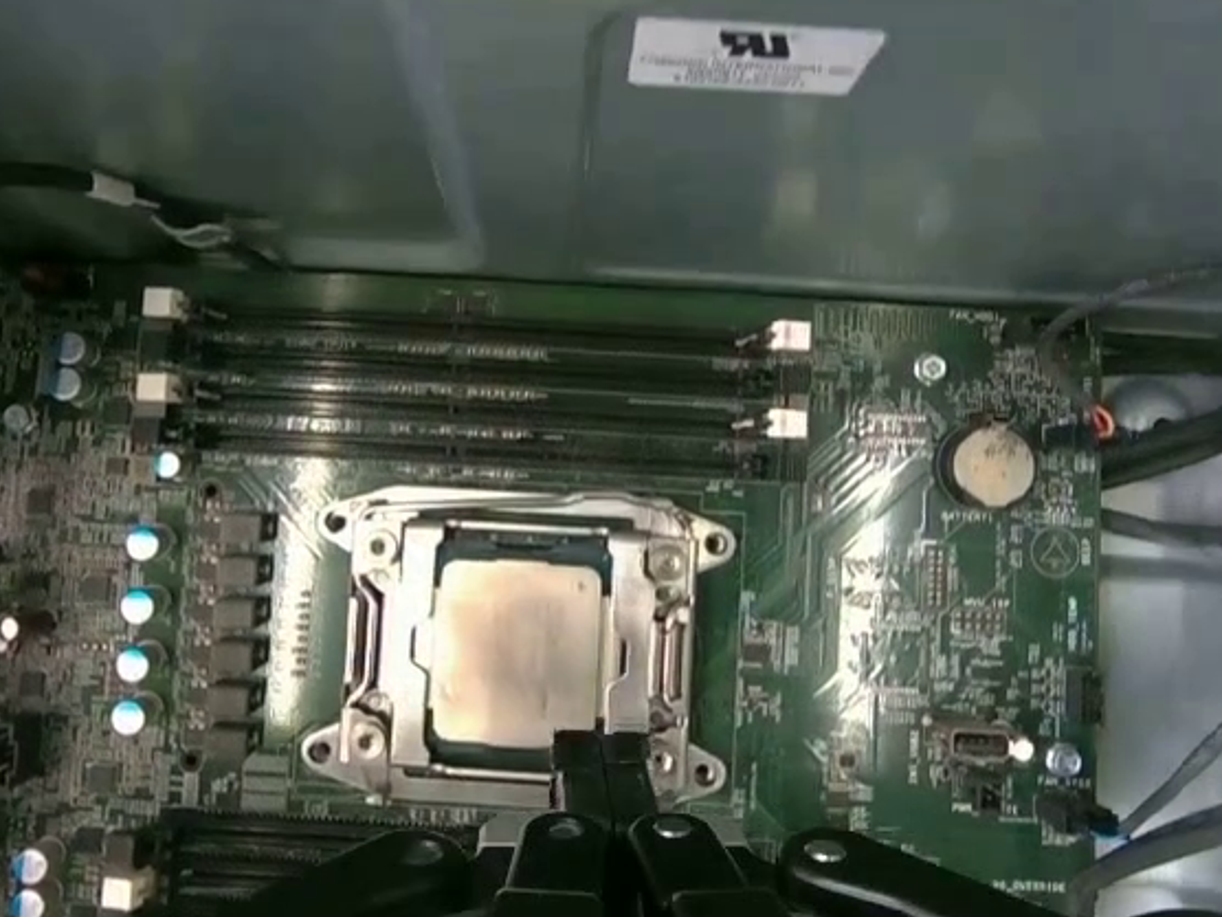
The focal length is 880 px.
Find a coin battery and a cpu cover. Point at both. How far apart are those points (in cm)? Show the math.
Coin battery: pixel (990, 465), depth ≈ 21.1 cm
Cpu cover: pixel (669, 658), depth ≈ 20.7 cm
Offset in the image plane ≈ 9.1 cm
Depth offset = 21.1 - 20.7 = 0.4 cm
Total distance = sqrt(offset in the image plane^2 + depth offset^2) = sqrt(9.1^2 + 0.4^2) = 9.1 cm
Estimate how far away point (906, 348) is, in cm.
21.9
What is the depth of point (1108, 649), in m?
0.23
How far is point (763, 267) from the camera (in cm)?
20.4
